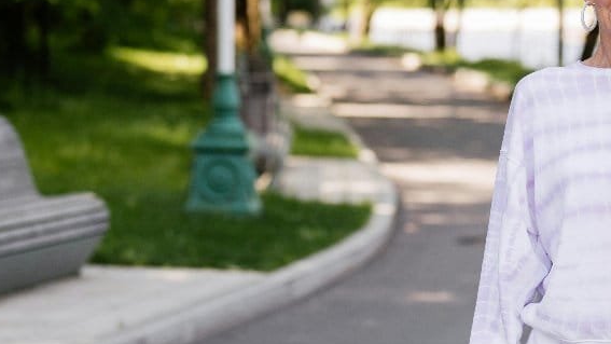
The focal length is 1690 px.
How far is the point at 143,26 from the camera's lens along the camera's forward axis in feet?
97.7

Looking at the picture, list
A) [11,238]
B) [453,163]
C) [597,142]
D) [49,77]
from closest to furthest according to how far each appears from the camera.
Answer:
[597,142], [11,238], [453,163], [49,77]

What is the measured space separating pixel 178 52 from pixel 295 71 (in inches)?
195

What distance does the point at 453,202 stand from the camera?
18099mm

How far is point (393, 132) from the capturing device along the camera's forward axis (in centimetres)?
2865

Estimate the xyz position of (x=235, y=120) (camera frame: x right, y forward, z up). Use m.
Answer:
(-0.60, 14.48, 0.44)

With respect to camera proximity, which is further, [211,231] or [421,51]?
[421,51]

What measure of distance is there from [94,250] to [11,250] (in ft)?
5.30

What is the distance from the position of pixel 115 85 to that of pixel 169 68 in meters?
8.85

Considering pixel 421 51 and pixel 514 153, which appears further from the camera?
pixel 421 51

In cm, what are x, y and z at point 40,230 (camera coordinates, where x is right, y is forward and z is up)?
(-159, 1018, -35)

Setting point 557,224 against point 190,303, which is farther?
point 190,303

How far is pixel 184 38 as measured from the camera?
59.7 meters

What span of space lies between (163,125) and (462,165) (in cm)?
420

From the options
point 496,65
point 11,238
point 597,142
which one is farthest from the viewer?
point 496,65

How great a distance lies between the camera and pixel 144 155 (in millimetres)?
19875

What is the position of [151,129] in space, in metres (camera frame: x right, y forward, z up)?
(-2.06, 22.61, 0.56)

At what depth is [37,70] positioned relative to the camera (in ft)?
98.2

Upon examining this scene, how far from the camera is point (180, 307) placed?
9.96 metres

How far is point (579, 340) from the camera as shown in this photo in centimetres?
303

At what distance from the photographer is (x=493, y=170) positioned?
21562mm

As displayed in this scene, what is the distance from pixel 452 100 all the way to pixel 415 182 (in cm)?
1818

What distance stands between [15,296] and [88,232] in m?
0.65
